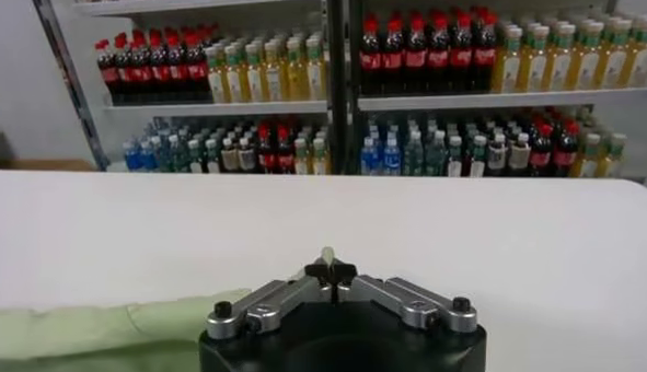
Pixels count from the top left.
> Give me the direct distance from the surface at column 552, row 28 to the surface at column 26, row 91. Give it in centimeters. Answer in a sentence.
The surface at column 552, row 28 and the surface at column 26, row 91 sit about 271.0 cm from each other.
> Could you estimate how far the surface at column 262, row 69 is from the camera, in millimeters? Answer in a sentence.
Measured from the camera, the surface at column 262, row 69 is 1270 mm away.
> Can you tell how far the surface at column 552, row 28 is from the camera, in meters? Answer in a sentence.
From the lens, the surface at column 552, row 28 is about 1.123 m away.
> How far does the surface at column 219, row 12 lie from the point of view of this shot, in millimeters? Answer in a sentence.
From the viewpoint of this photo, the surface at column 219, row 12 is 1490 mm away.
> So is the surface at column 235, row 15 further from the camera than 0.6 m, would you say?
Yep.
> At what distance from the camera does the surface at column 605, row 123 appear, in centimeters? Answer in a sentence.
The distance from the camera to the surface at column 605, row 123 is 135.5 cm.
